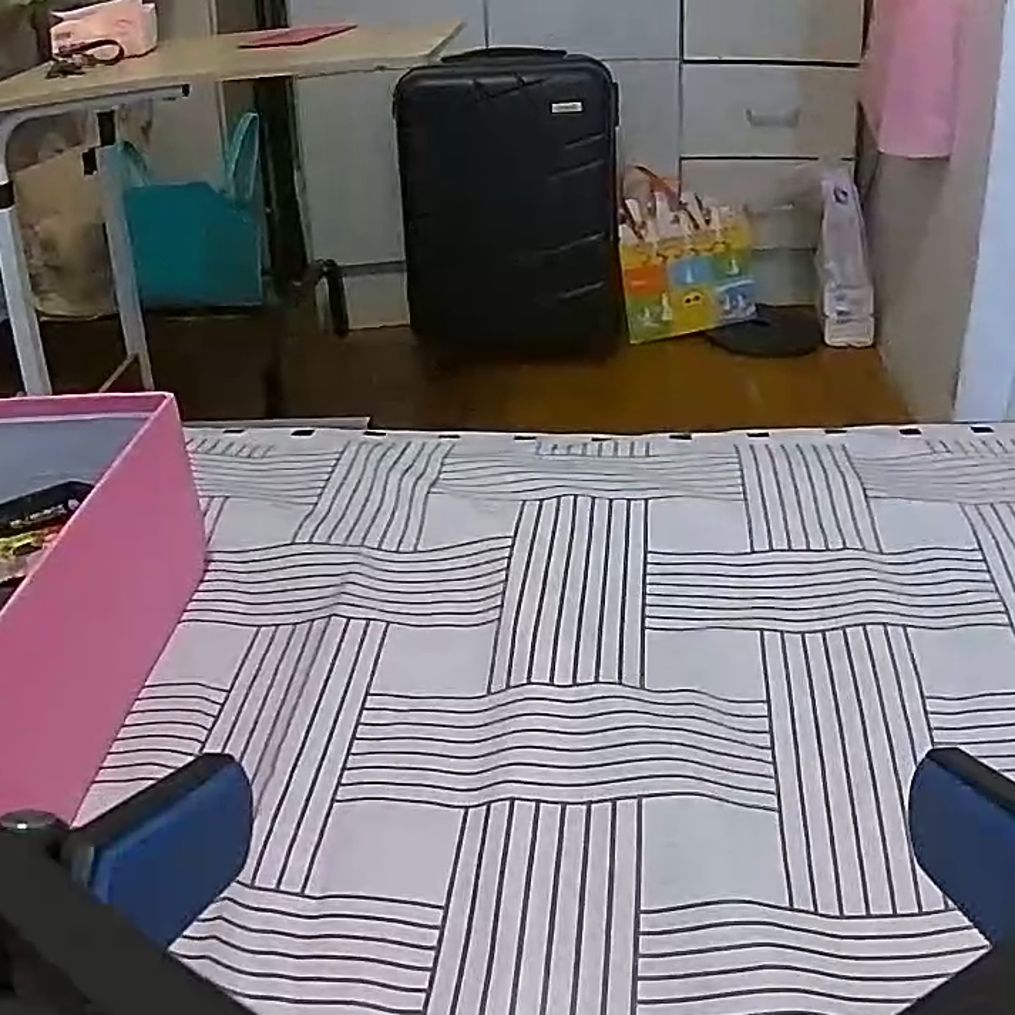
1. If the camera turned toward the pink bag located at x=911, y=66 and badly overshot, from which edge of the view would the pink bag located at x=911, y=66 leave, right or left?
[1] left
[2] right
[1] left
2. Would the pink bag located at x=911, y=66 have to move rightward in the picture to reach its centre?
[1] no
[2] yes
[1] no
